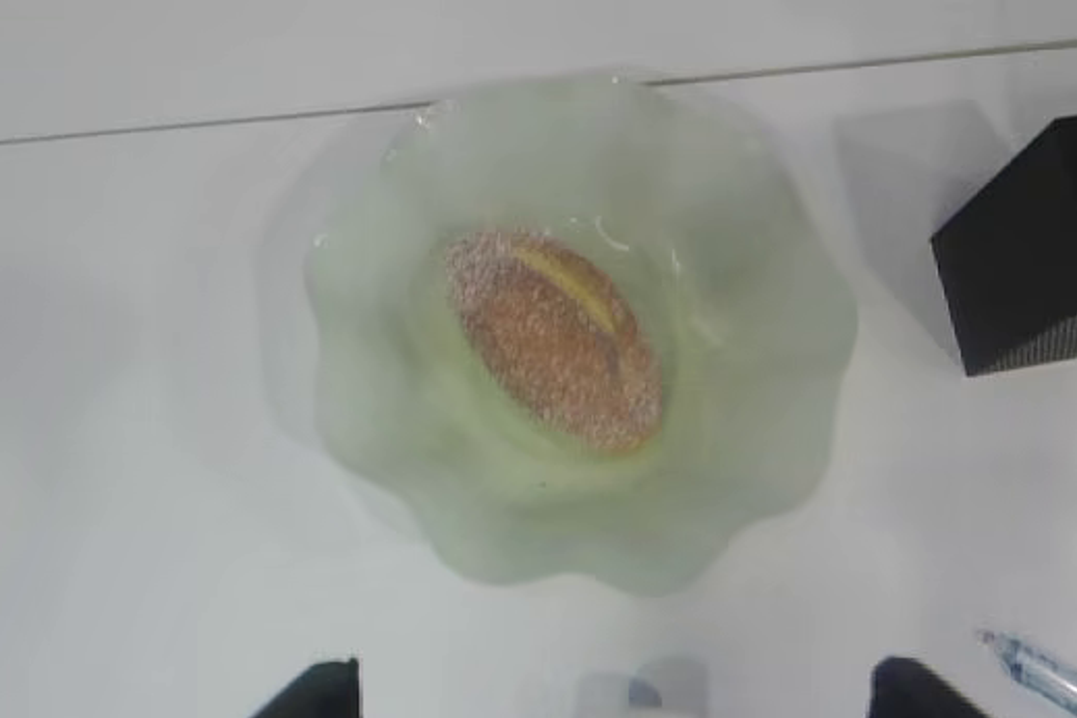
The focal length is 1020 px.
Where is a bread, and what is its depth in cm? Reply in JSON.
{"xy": [550, 330], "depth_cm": 38.8}
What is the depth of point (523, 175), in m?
0.437
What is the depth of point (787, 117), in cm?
48.9
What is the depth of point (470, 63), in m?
0.475
